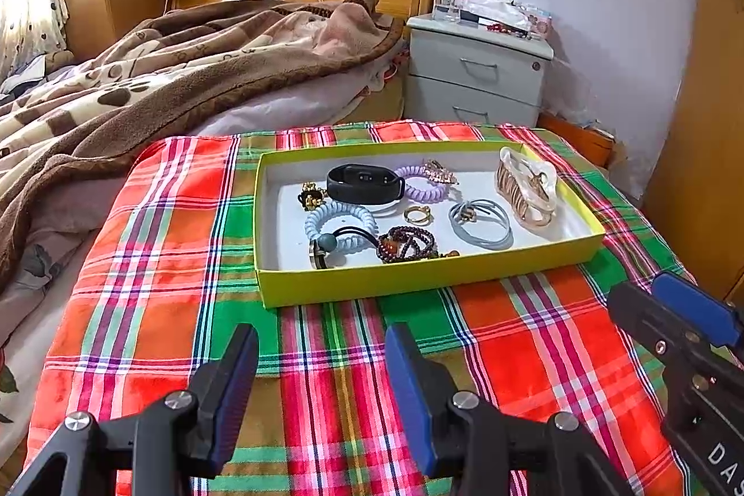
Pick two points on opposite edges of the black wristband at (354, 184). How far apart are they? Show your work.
True span ≈ 6.5 cm
Edge pixels: (327, 184), (404, 184)
Apparent span = 404 - 327 = 77 px
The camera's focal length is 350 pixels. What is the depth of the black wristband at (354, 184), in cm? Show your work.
Distance from the camera = focal length * true span / apparent span = 350 * 6.5 / 77 = 29.5 cm
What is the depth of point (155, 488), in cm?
4.9
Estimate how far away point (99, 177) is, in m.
0.401
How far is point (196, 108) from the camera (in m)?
0.513
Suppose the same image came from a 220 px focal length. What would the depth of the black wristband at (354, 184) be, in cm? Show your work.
Distance from the camera = focal length * true span / apparent span = 220 * 6.5 / 77 = 18.6 cm
